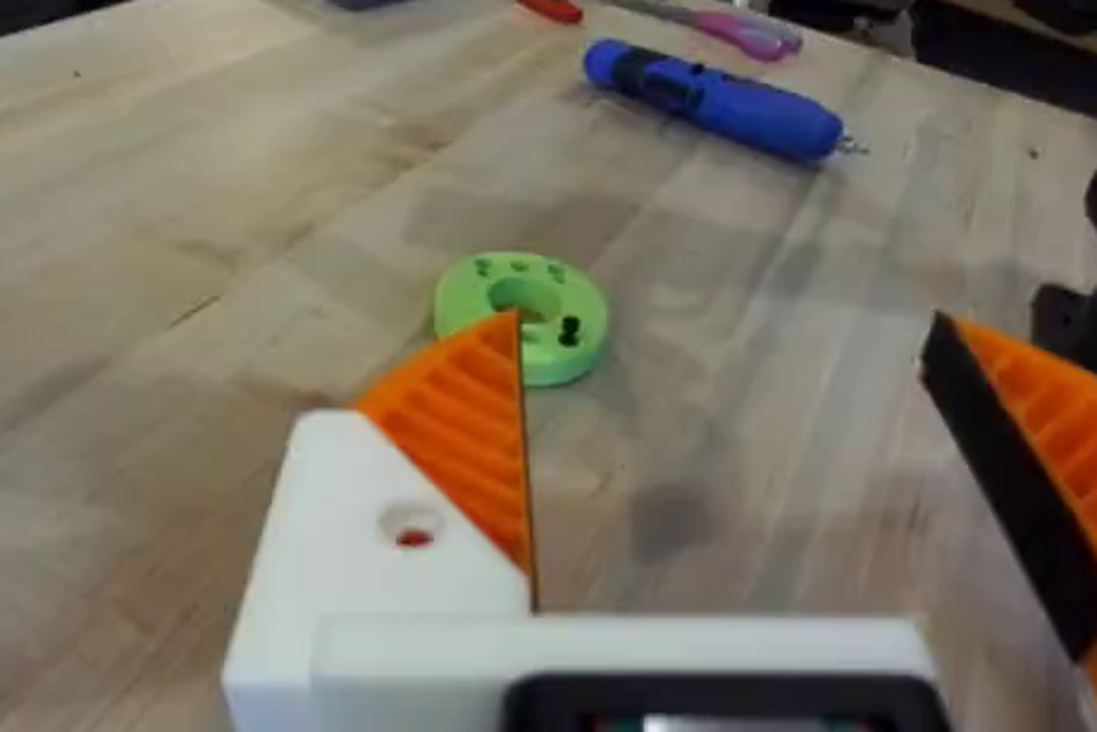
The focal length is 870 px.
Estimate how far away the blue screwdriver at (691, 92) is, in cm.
66.8
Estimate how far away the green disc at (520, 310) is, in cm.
45.8
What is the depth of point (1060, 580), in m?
0.126
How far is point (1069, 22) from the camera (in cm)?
154.2
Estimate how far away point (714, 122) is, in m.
0.665
